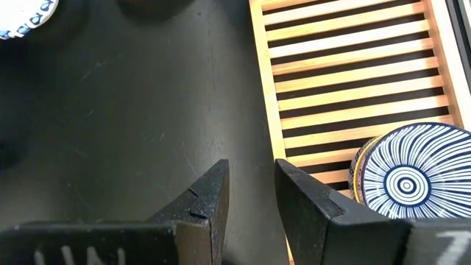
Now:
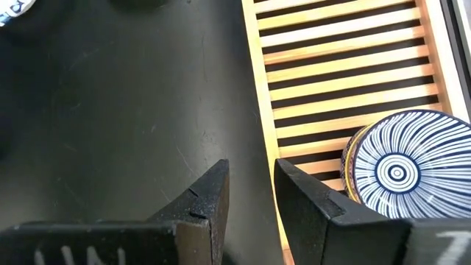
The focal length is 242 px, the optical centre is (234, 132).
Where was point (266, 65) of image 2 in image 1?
[275, 76]
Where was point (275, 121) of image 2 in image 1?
[283, 131]
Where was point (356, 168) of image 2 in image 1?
[365, 180]
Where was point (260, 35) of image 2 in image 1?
[269, 46]
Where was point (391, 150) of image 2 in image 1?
[401, 162]
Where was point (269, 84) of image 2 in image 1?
[277, 94]
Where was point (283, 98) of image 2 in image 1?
[291, 108]
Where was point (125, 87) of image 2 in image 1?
[136, 95]
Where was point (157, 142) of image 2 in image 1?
[166, 150]
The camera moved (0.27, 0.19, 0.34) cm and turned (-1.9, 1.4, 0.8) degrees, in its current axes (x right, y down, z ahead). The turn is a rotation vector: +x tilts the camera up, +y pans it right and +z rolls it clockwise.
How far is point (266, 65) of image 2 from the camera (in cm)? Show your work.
Match in image 1: (275, 76)
Lens distortion: small
With the camera's turn undone = (275, 76) rotated by (1.9, -1.4, -0.8) degrees = (268, 67)
Disparity in x = 268 − 266 = 2 px, too small to triangulate
Depth ≈ 35.8 cm
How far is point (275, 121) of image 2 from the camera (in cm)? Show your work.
Match in image 1: (283, 131)
Lens distortion: small
With the camera's turn undone = (283, 131) rotated by (1.9, -1.4, -0.8) degrees = (277, 122)
Disparity in x = 277 − 275 = 2 px, too small to triangulate
Depth ≈ 34.8 cm
